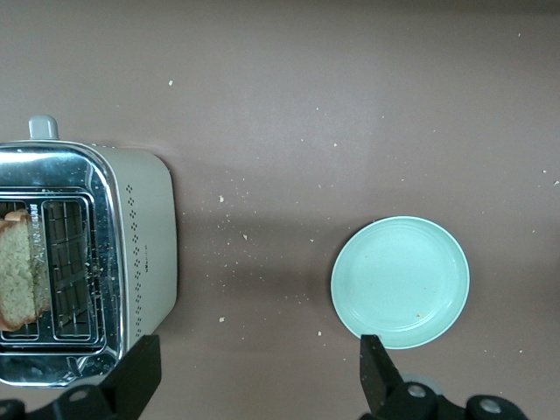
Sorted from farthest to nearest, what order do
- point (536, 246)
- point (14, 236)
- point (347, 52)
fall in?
1. point (536, 246)
2. point (347, 52)
3. point (14, 236)

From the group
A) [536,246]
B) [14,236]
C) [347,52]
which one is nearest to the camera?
[14,236]

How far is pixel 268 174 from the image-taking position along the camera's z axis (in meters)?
0.489

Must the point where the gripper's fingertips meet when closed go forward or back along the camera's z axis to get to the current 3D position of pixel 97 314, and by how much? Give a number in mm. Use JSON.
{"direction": "forward", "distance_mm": 164}

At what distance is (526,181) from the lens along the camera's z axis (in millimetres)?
485

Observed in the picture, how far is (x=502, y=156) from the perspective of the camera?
481 mm

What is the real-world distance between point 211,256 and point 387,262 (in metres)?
0.260

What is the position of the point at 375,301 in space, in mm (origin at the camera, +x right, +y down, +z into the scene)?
(139, 131, 506)

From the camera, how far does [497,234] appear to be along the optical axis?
49.6cm

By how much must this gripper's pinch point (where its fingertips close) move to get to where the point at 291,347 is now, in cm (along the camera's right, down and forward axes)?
(2.4, 14.5, 35.9)

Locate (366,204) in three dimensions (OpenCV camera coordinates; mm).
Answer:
(121, -14, 493)

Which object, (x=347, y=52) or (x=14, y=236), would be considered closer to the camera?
(x=14, y=236)

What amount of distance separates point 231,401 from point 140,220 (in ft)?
1.132

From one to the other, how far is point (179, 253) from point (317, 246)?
20.5cm

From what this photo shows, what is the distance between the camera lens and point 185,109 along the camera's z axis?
1.568ft

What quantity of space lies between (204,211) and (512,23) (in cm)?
49.9

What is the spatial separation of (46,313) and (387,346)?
43.2 cm

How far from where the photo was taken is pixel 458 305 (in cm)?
49.4

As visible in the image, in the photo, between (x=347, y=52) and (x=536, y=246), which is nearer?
(x=347, y=52)

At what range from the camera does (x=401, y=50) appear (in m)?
0.464

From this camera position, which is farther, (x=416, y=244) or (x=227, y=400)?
(x=227, y=400)

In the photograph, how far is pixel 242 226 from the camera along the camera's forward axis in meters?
0.499

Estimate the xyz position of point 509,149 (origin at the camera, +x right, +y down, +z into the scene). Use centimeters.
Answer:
(32.3, -9.2, 47.9)

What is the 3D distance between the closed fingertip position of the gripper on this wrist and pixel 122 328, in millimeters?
233

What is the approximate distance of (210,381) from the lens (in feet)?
1.749

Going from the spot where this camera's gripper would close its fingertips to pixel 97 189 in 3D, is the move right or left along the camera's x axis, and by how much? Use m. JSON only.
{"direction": "left", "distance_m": 0.161}

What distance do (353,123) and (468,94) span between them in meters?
0.165
